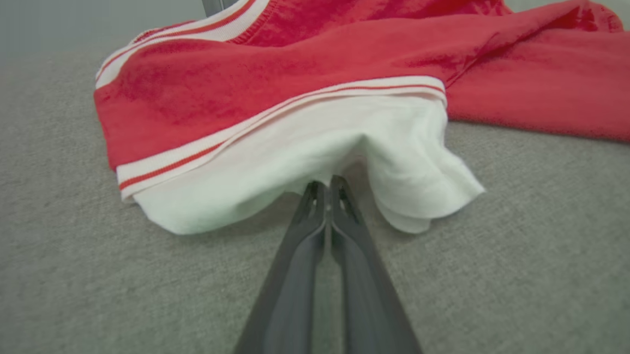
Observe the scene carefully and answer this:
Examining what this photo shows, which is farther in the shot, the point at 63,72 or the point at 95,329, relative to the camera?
the point at 63,72

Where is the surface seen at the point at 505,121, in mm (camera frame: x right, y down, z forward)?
(107, -31, 144)

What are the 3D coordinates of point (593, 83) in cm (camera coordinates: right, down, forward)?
(18.3, -6.2, 16.2)

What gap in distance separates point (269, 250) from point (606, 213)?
155 millimetres

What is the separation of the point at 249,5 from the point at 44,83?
159mm

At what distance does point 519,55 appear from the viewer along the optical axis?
17.9 centimetres

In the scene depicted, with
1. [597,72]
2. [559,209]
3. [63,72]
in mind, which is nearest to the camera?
[559,209]

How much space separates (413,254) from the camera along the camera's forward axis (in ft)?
0.342

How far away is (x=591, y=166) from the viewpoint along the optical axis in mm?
132

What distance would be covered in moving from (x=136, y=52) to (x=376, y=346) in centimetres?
17.3

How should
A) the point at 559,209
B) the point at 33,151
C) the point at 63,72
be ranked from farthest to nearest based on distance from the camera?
1. the point at 63,72
2. the point at 33,151
3. the point at 559,209

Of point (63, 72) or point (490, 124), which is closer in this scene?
point (490, 124)

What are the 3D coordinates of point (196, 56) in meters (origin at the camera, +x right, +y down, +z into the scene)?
(-0.063, -0.064, 0.140)

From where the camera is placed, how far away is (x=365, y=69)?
0.472 ft

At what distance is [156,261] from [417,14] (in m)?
0.240

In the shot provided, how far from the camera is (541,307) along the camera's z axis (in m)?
0.094

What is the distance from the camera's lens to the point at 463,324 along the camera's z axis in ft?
0.299

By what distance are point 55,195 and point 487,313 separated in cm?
18.9

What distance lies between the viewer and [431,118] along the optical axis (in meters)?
0.118

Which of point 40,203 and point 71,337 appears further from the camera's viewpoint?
point 40,203

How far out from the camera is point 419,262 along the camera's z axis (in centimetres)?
10.3

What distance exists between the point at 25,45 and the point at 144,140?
569 mm

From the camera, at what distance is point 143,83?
14.0cm
